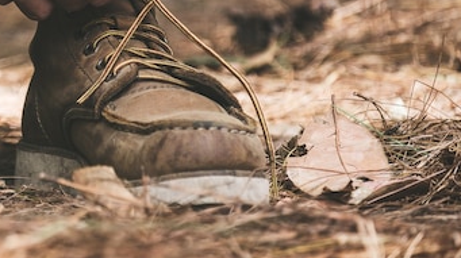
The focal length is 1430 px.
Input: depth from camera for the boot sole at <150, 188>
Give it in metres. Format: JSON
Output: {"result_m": 1.056}
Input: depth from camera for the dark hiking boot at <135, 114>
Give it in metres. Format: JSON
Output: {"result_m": 1.116}
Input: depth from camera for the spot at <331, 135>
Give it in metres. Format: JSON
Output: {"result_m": 1.170}
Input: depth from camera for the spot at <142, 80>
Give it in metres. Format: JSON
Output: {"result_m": 1.155}
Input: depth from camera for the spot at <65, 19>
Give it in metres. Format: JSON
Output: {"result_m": 1.218}
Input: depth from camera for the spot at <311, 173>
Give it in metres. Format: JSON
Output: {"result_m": 1.118}
